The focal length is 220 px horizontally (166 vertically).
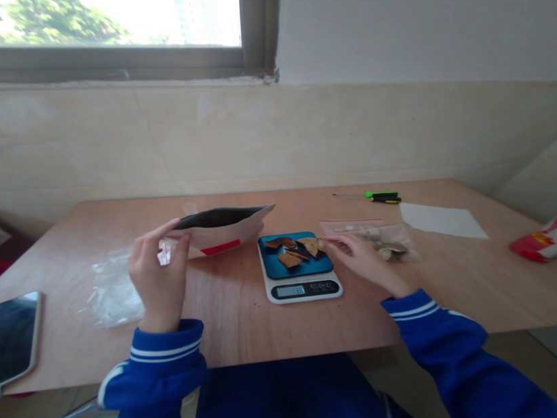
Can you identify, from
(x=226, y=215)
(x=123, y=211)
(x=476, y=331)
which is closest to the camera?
(x=476, y=331)

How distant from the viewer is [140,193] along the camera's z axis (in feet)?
2.080

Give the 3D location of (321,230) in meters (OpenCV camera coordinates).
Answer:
(0.102, 0.068, 0.528)

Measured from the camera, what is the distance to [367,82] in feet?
1.620

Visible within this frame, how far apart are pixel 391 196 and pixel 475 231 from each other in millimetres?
211

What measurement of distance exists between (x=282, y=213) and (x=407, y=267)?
31.1 cm

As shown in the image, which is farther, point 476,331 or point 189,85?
point 189,85

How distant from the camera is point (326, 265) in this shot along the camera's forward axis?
42.3 cm

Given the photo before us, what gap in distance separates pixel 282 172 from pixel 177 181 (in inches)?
12.45

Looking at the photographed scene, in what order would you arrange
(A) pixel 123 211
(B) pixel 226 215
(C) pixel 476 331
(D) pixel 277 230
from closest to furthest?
1. (C) pixel 476 331
2. (B) pixel 226 215
3. (D) pixel 277 230
4. (A) pixel 123 211

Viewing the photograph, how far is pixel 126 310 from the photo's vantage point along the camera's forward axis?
33.4 centimetres

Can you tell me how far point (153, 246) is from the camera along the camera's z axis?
0.238 metres

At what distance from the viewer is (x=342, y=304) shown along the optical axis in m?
0.389

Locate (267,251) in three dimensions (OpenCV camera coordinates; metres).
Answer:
(-0.025, 0.117, 0.450)

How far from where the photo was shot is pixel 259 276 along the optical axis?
0.427 meters

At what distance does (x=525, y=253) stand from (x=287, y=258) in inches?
19.00

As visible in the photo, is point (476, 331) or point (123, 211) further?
point (123, 211)

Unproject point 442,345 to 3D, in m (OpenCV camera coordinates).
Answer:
(0.184, 0.205, 0.266)

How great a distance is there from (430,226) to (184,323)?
1.933 ft

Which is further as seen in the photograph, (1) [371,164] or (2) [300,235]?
(1) [371,164]

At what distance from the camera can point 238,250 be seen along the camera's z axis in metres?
0.480

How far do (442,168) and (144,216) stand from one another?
35.40 inches

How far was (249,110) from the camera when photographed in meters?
0.498
